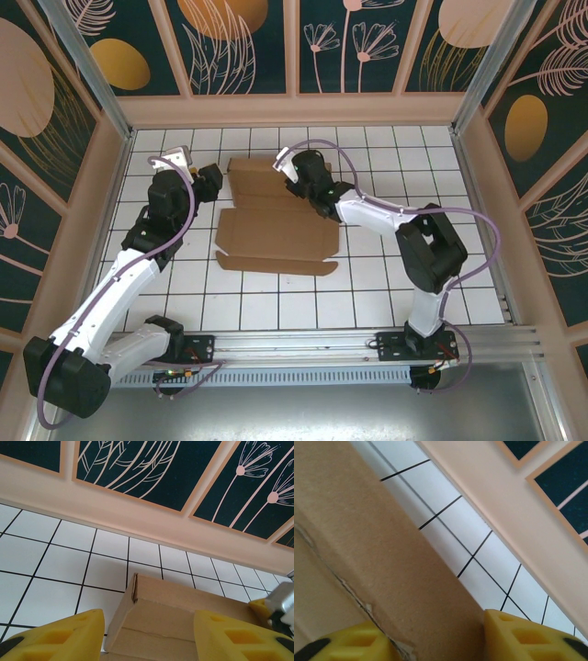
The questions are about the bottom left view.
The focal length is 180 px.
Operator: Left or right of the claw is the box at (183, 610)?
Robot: Right
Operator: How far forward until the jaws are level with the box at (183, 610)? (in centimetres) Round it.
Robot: 12 centimetres
